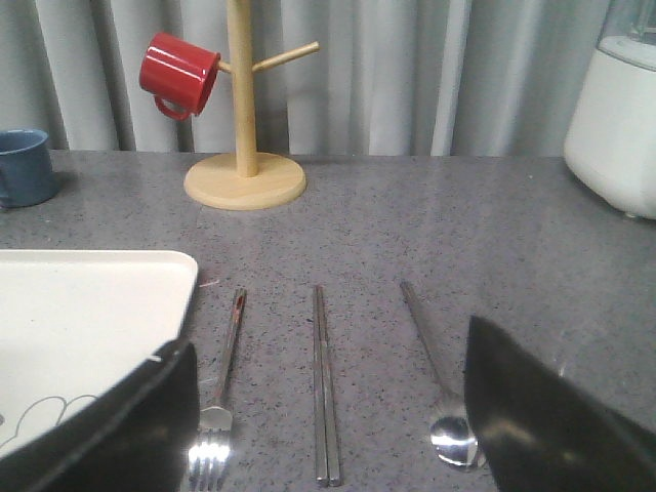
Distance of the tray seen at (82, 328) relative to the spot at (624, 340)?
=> 42.8 cm
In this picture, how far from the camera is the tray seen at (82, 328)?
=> 39.6 cm
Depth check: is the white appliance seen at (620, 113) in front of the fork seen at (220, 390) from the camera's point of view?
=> no
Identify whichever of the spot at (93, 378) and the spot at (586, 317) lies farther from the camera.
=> the spot at (586, 317)
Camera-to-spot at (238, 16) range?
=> 51.8 cm
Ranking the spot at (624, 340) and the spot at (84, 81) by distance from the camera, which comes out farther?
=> the spot at (84, 81)
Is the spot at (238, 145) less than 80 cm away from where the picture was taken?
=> yes
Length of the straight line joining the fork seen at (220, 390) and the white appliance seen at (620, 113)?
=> 48.8 cm
